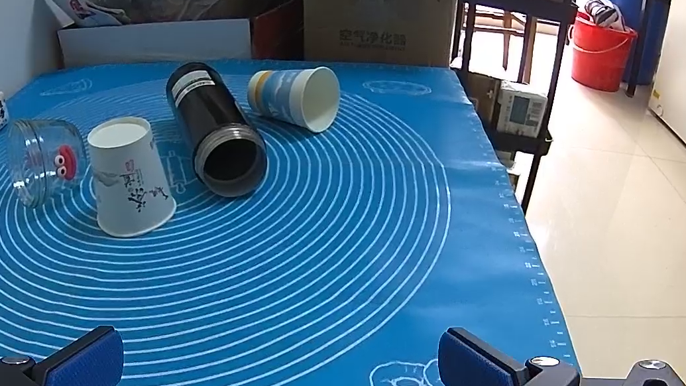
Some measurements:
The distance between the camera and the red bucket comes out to 183.7 cm.
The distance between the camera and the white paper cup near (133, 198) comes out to 37.1 cm.
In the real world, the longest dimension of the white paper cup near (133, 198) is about 9.4 cm.
